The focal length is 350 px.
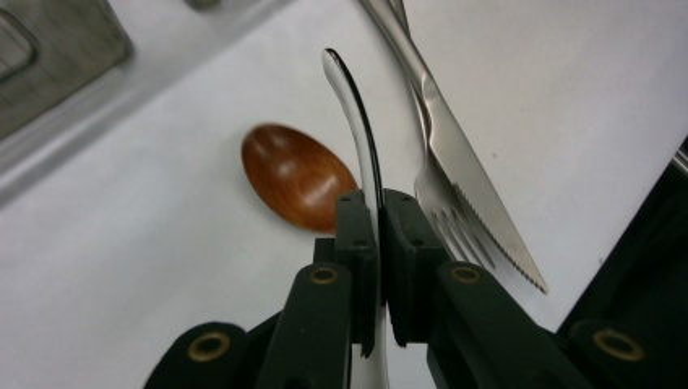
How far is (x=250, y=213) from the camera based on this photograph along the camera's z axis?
0.17 meters

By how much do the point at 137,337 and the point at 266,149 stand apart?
10.1cm

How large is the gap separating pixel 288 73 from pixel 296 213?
0.265ft

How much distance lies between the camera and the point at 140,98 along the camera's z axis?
176mm

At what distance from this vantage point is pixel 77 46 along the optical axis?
0.15 m

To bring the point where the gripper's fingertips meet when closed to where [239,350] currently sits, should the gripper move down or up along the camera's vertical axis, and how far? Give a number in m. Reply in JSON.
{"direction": "down", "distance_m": 0.017}

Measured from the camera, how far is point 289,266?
0.570 feet

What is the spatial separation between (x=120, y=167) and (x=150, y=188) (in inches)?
0.67

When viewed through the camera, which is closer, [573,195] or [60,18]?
[60,18]

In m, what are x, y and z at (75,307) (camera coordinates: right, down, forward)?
(-0.117, 0.049, 0.152)

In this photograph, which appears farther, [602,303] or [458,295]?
[602,303]

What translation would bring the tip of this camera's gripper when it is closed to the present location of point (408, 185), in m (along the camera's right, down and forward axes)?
(0.026, -0.013, 0.081)

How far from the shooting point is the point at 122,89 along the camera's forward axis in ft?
0.57

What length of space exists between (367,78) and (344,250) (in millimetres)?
150

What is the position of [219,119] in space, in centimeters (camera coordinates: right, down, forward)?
(-6.4, -3.9, 18.2)

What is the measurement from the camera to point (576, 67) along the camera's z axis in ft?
0.77

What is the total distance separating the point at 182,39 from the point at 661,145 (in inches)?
12.12

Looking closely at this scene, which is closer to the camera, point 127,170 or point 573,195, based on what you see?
point 127,170

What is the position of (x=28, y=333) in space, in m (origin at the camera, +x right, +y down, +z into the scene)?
(-0.132, 0.058, 0.147)

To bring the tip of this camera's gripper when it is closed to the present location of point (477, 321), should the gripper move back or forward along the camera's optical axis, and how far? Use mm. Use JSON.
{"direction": "back", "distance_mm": 57}

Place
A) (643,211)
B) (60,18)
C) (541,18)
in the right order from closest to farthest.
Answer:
(60,18) < (541,18) < (643,211)

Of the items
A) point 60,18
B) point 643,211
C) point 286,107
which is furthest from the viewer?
point 643,211

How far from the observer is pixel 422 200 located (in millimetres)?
192

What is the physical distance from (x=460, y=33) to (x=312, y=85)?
103 mm

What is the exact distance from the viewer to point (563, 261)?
204mm

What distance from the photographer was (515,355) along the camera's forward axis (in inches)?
1.94

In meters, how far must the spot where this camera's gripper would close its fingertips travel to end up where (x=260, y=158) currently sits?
0.07
